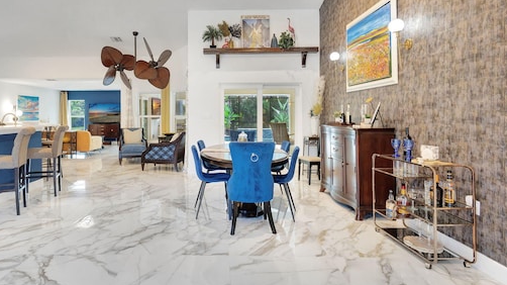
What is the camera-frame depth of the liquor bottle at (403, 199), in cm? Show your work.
Edges: (401, 182), (403, 216)
True size across the view ~ 31.7 cm
Size in pixels = sqrt((403 - 401)**2 + (216 - 182)**2) = 34 px
Focal length ~ 320 px
Distance = focal length * true size / size in pixels = 320 * 31.7 / 34 = 298.4 cm
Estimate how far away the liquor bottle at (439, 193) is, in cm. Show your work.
Edges: (438, 183), (440, 207)
True size across the view ~ 20.8 cm
Size in pixels = sqrt((440 - 438)**2 + (207 - 183)**2) = 24 px
Distance = focal length * true size / size in pixels = 320 * 20.8 / 24 = 277.3 cm
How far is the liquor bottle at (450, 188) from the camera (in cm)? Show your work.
Edges: (449, 169), (449, 207)
True size across the view ~ 30.1 cm
Size in pixels = 207 - 169 = 38 px
Distance = focal length * true size / size in pixels = 320 * 30.1 / 38 = 253.5 cm
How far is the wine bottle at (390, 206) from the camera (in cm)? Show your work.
Edges: (390, 190), (391, 219)
True size across the view ~ 29.8 cm
Size in pixels = sqrt((391 - 390)**2 + (219 - 190)**2) = 29 px
Distance = focal length * true size / size in pixels = 320 * 29.8 / 29 = 328.8 cm
